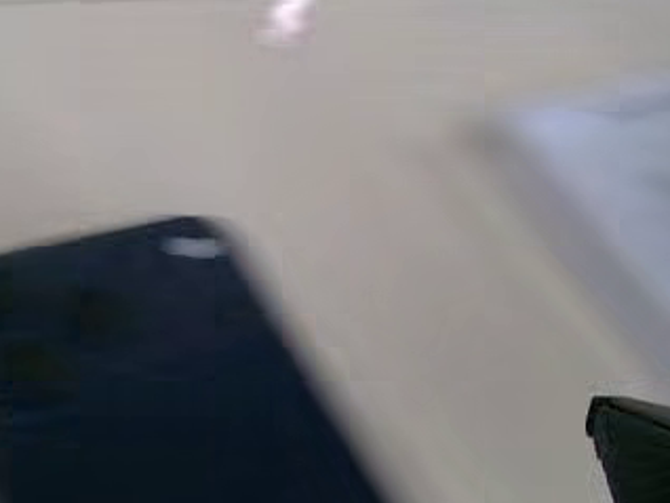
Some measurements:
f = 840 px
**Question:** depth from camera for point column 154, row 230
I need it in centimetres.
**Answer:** 20.0 centimetres

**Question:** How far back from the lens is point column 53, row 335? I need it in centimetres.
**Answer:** 16.9 centimetres

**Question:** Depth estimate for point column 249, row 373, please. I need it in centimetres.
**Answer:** 18.1 centimetres

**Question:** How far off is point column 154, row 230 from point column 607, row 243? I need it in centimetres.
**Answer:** 14.6 centimetres

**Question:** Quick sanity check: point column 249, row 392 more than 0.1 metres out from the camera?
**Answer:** Yes

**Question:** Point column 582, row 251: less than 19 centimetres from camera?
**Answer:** No

